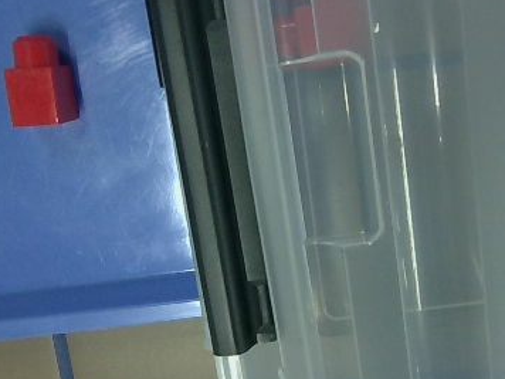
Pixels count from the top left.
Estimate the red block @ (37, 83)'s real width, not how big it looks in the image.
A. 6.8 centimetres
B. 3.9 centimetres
B. 3.9 centimetres

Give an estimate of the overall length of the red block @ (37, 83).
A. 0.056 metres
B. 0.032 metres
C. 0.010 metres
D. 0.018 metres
A. 0.056 metres

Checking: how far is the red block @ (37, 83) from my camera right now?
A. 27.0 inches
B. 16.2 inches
B. 16.2 inches

